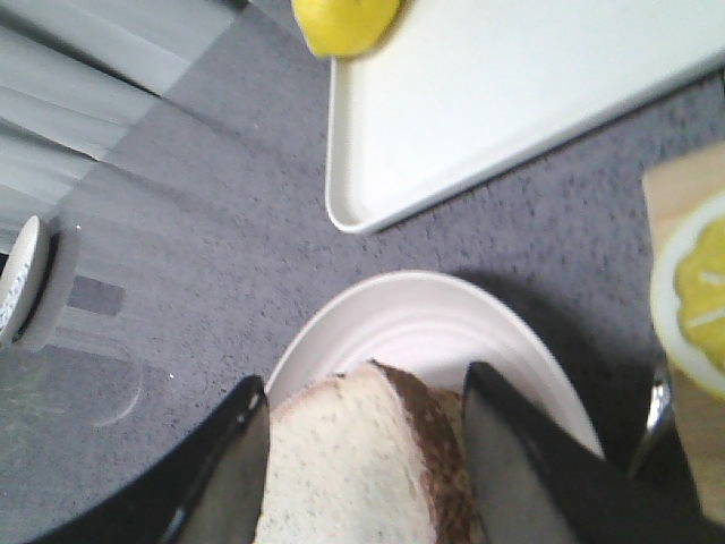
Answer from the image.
### What distance separates the spot at 570,285 from the camera in inches? Tell me briefly.
Close to 8.1 inches.

### Give the depth of the spot at 352,433 relative to the camera. Report lengths in inches. Tell me briefly.
Close to 7.1 inches.

### Please tell me the depth of the spot at 644,76 as seen from the camera. Report lengths in inches. Tell me briefly.
About 8.2 inches from the camera.

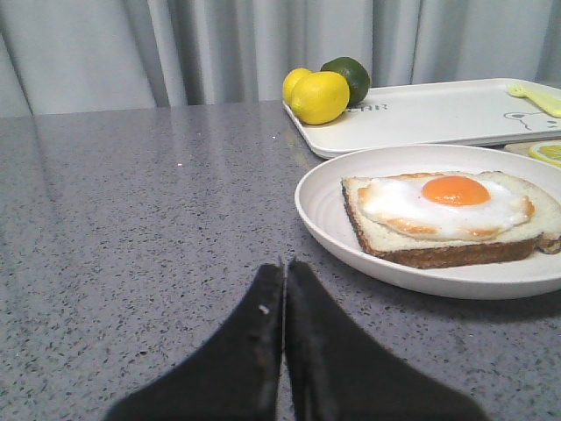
### What distance separates the spot at 274,97 from the camera in inches? Tell me briefly.
Close to 27.9 inches.

### Give the depth of the spot at 492,260 relative to the camera. Report lengths in inches. Tell me briefly.
Close to 9.8 inches.

### Please tell me the depth of the spot at 303,129 as seen from the camera. Report lengths in inches. Tell me briefly.
About 20.8 inches from the camera.

